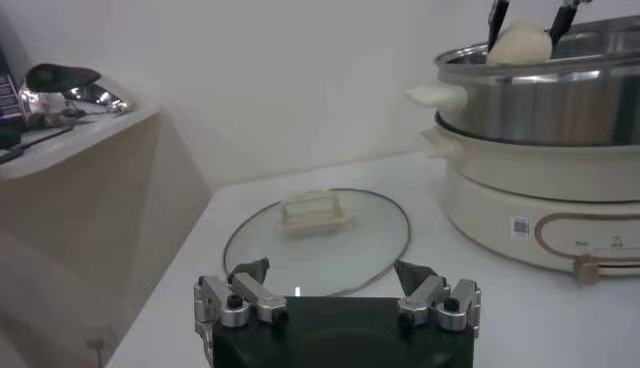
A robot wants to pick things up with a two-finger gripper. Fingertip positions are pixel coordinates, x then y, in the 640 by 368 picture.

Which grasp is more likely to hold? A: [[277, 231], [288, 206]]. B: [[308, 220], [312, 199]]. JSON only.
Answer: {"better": "B", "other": "slips"}

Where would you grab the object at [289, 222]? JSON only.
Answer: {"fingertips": [[331, 226], [344, 202]]}

